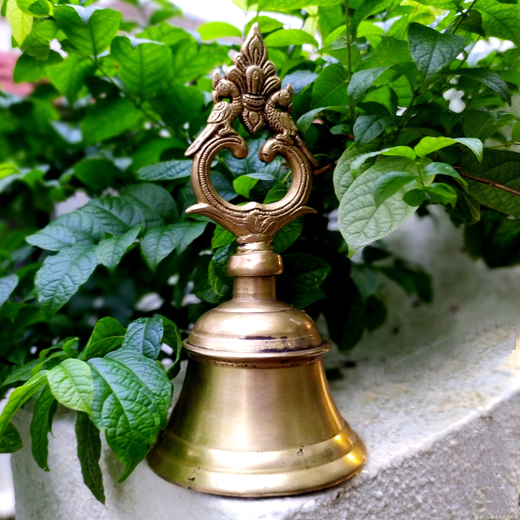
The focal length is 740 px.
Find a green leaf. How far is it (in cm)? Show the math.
Position in the image: (124, 412)
Opposite edges: (107, 359), (139, 461)
Size in the image = √((139 - 107)² + (461 - 359)²) = 107 px
Real size ≈ 4.8 cm
Depth = focal length · real size / size in the image = 740 · 4.8 / 107 = 33.2 cm
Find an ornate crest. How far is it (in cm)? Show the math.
Position in the image: (254, 112)
Opposite edges: (251, 28), (253, 234)
Size in the image = √((253 - 251)² + (234 - 28)²) = 206 px
Real size ≈ 10.7 cm
Depth = focal length · real size / size in the image = 740 · 10.7 / 206 = 38.4 cm
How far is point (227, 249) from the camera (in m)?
0.403
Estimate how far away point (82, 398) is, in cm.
32.7
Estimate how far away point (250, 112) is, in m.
0.387
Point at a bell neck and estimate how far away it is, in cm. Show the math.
Position in the image: (255, 268)
Opposite edges: (253, 300), (256, 235)
Size in the image = √((256 - 253)² + (300 - 235)²) = 65 px
Real size ≈ 3.3 cm
Depth = focal length · real size / size in the image = 740 · 3.3 / 65 = 37.6 cm
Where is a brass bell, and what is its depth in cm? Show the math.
Position in the image: (254, 333)
Opposite edges: (250, 31), (257, 494)
Size in the image = √((257 - 250)² + (494 - 31)²) = 463 px
Real size ≈ 23.1 cm
Depth = focal length · real size / size in the image = 740 · 23.1 / 463 = 36.9 cm
